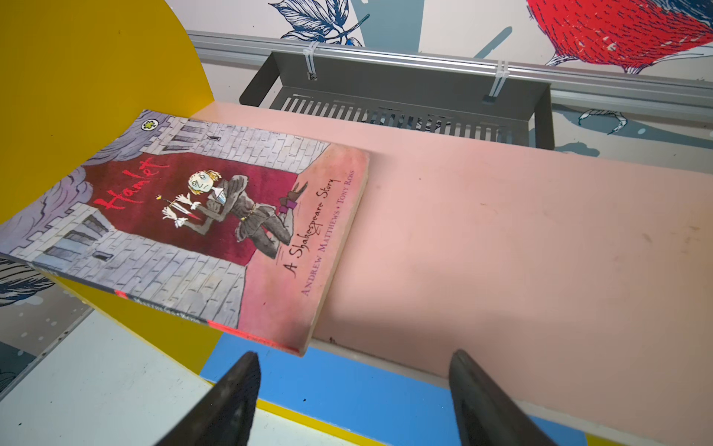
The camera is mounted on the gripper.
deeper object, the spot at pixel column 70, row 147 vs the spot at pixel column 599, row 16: The spot at pixel column 599, row 16
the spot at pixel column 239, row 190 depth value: 6.5 inches
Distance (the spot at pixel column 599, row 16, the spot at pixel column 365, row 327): 17.5 inches
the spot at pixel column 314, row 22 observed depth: 16.1 inches
